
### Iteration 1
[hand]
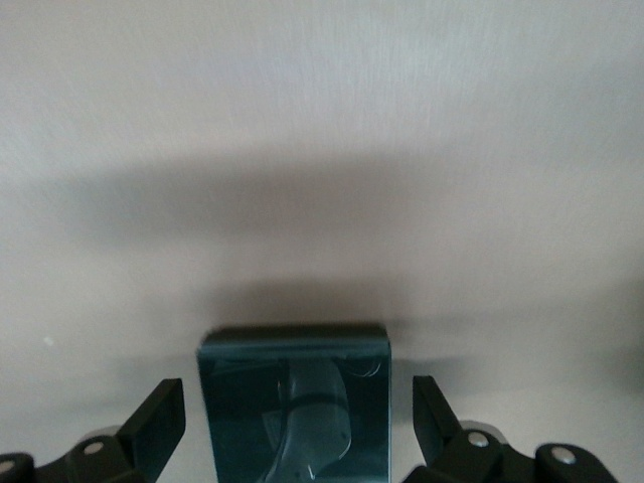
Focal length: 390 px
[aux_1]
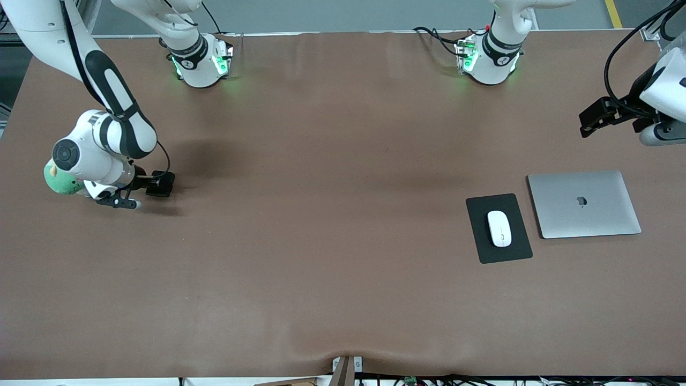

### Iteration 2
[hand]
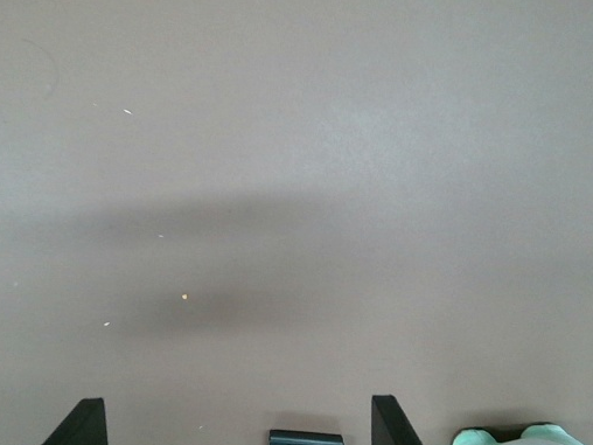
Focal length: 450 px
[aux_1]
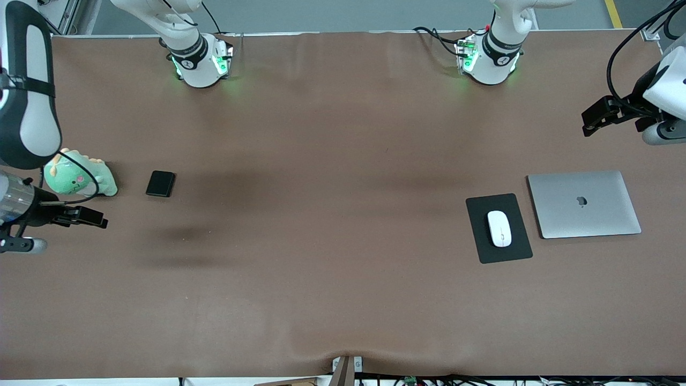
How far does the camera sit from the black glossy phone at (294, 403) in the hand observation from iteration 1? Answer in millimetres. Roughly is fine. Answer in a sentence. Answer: From the lens, the black glossy phone at (294, 403) in the hand observation from iteration 1 is about 141 millimeters away.
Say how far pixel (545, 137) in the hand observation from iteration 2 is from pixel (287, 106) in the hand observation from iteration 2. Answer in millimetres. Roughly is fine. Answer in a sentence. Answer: Going straight from pixel (545, 137) in the hand observation from iteration 2 to pixel (287, 106) in the hand observation from iteration 2 covers 226 millimeters.
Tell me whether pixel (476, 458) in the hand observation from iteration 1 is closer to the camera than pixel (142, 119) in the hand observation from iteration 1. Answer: yes
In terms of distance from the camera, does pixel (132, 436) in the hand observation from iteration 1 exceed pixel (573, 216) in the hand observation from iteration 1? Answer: no
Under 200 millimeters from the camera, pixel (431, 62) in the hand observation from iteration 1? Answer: yes
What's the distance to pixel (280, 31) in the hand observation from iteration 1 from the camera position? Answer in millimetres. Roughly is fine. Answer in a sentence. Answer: The distance between the lens and pixel (280, 31) in the hand observation from iteration 1 is 122 millimeters.
